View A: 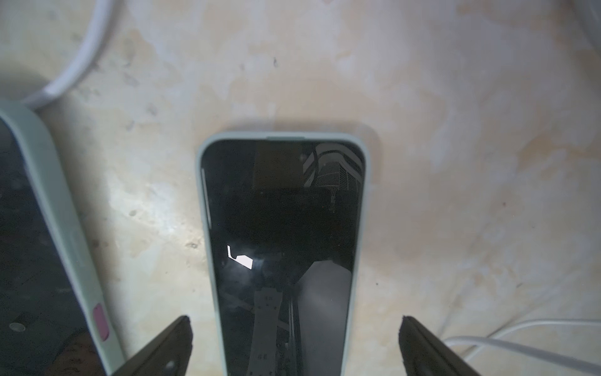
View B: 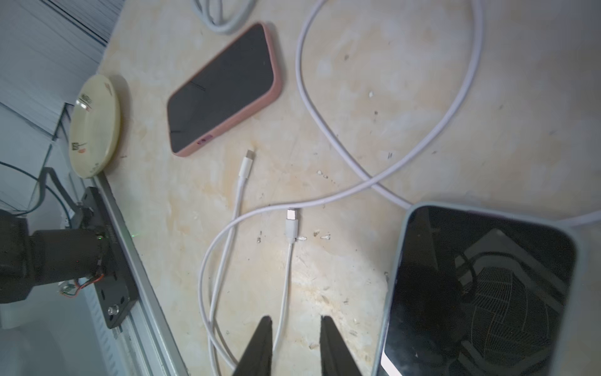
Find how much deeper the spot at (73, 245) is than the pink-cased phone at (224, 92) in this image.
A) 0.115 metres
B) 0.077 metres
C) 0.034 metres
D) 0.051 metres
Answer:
D)
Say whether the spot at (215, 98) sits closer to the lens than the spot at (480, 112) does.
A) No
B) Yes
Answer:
A)
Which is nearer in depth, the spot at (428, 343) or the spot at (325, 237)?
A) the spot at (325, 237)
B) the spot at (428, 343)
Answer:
B)
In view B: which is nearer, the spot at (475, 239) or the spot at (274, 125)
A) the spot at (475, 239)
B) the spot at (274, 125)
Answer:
A)
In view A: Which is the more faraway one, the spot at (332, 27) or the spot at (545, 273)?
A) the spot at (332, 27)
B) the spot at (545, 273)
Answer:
B)
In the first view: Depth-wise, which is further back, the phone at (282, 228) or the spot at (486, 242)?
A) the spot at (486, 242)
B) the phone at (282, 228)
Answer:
A)
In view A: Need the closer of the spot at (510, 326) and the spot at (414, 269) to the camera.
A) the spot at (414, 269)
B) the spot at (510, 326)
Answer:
A)
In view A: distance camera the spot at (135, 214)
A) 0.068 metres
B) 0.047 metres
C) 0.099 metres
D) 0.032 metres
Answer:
C)
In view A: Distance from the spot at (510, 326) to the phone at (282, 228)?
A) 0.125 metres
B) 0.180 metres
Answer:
B)
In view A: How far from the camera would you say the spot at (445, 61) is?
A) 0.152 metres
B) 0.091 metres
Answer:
B)
